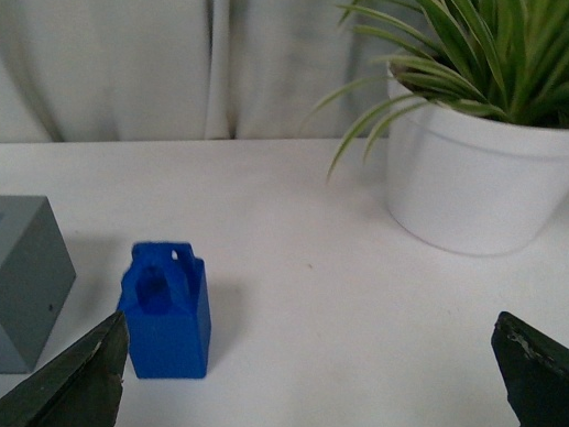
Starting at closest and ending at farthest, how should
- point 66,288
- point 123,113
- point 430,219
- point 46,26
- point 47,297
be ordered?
point 47,297
point 66,288
point 430,219
point 46,26
point 123,113

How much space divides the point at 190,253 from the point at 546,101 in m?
0.274

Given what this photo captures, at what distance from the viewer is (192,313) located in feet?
0.799

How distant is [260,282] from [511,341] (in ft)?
0.872

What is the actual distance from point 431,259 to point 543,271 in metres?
0.092

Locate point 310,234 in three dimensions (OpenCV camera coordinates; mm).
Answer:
(24, 20, 400)

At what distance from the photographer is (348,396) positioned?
0.899 ft

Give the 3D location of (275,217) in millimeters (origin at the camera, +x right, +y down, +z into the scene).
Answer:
(-9, 4, 419)

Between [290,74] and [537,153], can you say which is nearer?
[537,153]

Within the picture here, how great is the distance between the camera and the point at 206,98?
49.1 centimetres

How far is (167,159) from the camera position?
49.8cm

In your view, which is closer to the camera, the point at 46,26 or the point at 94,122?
the point at 46,26

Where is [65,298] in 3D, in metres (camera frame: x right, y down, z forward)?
(-0.167, 0.065, 0.324)

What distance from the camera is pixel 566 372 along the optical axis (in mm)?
79

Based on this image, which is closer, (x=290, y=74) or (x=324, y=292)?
(x=324, y=292)

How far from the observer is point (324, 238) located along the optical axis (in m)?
0.398

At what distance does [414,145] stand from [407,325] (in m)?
0.138

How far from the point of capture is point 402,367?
0.964ft

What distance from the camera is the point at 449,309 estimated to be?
0.337 metres

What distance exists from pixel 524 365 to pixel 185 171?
16.76 inches

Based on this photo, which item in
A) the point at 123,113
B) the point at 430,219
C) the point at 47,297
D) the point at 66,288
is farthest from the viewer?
the point at 123,113

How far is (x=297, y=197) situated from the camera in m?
0.447

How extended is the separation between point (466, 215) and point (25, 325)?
12.91 inches
